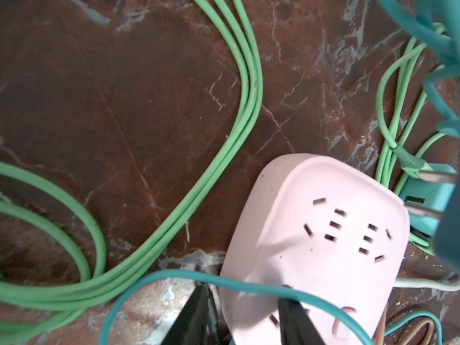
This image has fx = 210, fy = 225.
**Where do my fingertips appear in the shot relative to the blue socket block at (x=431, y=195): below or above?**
below

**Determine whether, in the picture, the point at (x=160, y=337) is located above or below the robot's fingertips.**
below

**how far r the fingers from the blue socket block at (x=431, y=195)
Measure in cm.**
~14.4cm

